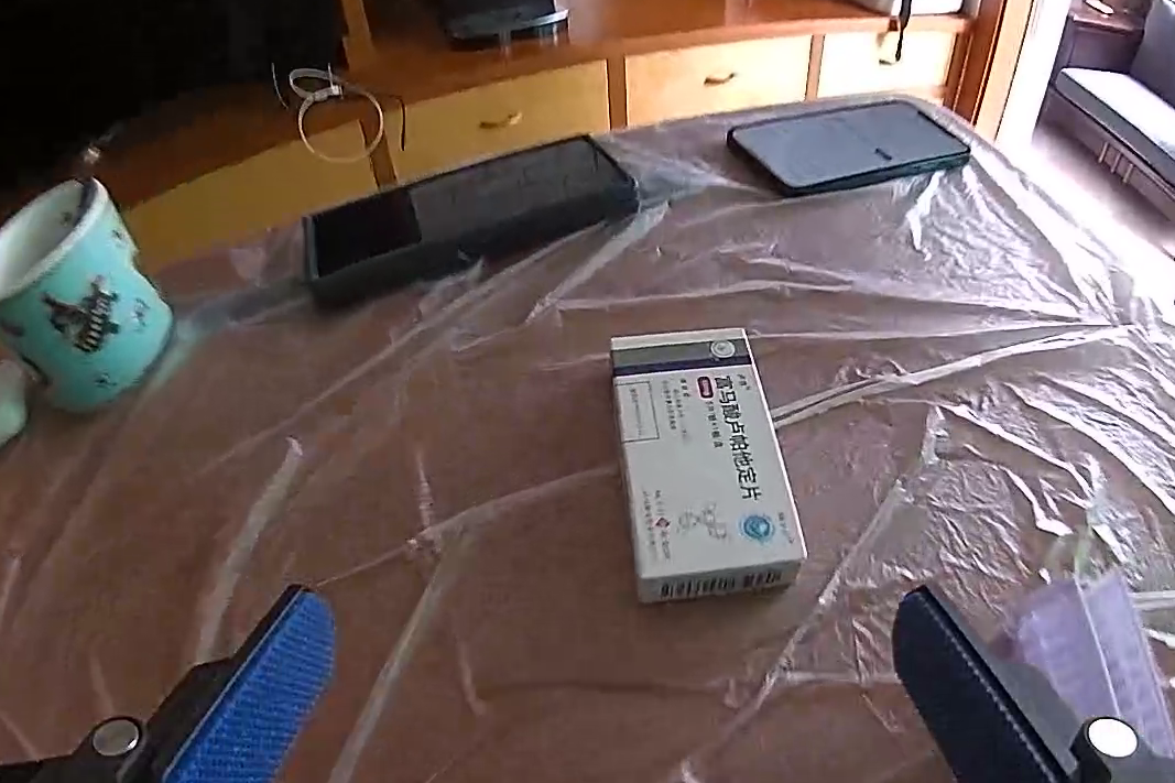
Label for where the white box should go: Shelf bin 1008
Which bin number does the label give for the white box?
Bin 1008
What depth does the camera see the dark case @ <464, 215> at (centimeters)? Spell it out.
twenty-nine centimetres
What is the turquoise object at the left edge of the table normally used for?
It is normally used for holding drinks.
What's the distance from my viewpoint to the white medicine box @ <704, 466> (centimeters)? Spell it out.
twenty-one centimetres
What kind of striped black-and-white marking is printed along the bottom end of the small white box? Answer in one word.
Barcode
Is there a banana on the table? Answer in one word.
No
quick check: the phone @ <846, 143> or the teal mug @ <71, 307> closer to cam?
the teal mug
